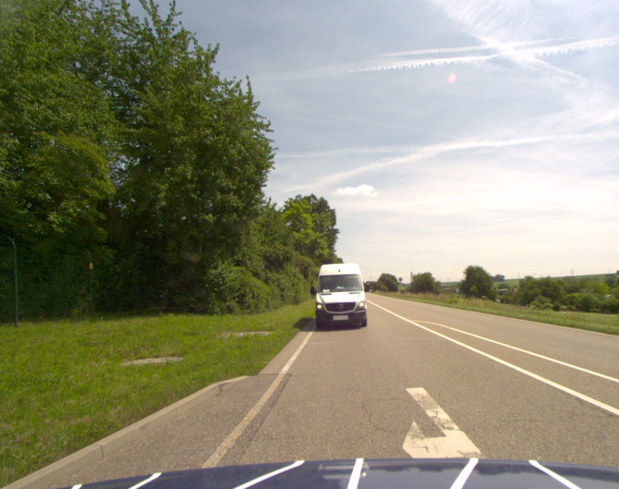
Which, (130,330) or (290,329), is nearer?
(130,330)

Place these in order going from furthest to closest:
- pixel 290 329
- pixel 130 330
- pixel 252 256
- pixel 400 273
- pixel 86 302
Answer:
pixel 400 273
pixel 252 256
pixel 86 302
pixel 290 329
pixel 130 330

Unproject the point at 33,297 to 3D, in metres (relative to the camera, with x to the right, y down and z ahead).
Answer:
(-9.09, 1.90, 12.81)

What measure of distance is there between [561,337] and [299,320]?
36.3 feet

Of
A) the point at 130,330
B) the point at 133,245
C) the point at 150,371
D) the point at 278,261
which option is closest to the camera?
the point at 150,371

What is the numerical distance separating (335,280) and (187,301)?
723 cm

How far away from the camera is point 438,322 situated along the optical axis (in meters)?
14.0

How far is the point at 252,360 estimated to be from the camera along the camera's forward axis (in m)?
7.56

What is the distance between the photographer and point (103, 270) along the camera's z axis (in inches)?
635

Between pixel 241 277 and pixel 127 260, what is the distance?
519 centimetres

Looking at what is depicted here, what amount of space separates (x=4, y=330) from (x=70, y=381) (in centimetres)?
610

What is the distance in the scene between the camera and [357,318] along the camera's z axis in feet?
38.9

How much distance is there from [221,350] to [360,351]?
156 inches

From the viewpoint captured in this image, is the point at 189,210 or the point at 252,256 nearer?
the point at 189,210

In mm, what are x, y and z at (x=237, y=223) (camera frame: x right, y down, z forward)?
(-3584, -999, 18834)

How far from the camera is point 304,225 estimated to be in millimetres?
57213

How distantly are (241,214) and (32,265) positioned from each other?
27.7 ft

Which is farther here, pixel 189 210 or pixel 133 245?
pixel 133 245

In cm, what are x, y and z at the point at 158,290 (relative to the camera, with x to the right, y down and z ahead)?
(-850, 278, 2095)

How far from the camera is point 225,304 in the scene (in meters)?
16.8

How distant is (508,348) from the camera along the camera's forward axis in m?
7.72

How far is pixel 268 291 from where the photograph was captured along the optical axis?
22600mm

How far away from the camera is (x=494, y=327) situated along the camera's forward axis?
38.7 feet
